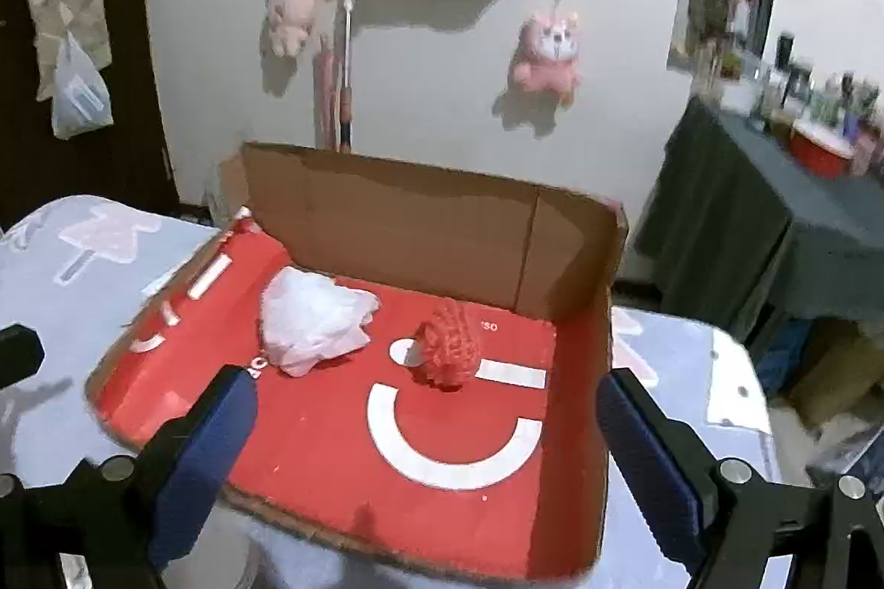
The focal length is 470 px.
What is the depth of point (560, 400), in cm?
35.6
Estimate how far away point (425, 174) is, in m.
0.390
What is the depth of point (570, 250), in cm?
38.9
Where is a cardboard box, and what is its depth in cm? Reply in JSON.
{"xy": [538, 252], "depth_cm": 39.9}
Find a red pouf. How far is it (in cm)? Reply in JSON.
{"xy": [449, 351], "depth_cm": 35.0}
